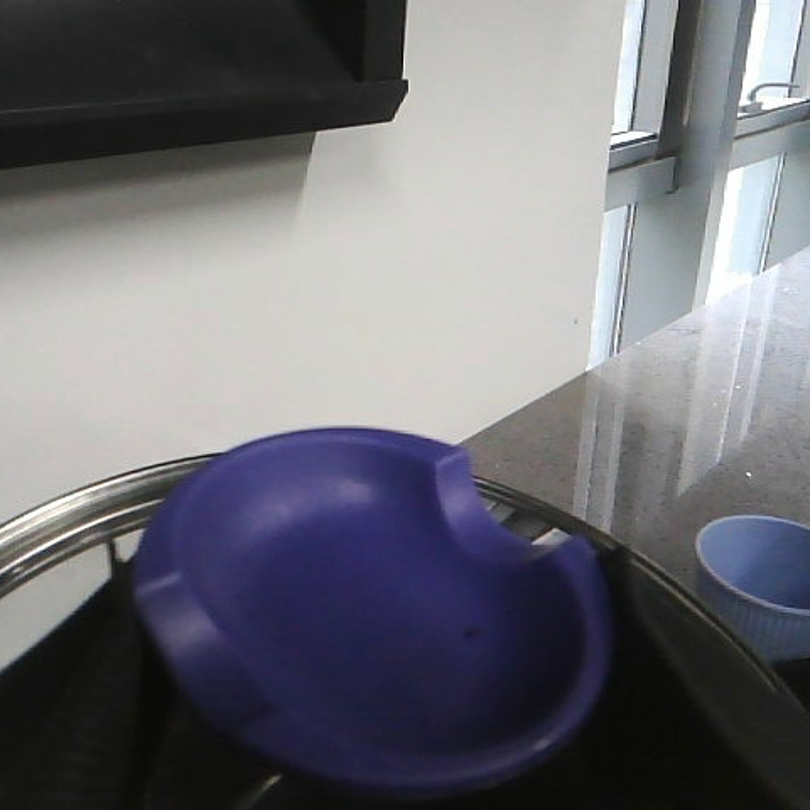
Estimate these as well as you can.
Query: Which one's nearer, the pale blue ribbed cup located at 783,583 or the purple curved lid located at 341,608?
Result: the purple curved lid
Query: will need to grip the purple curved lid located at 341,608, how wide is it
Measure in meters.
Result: 0.05 meters
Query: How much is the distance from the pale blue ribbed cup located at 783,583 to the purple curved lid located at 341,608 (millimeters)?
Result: 432 millimeters
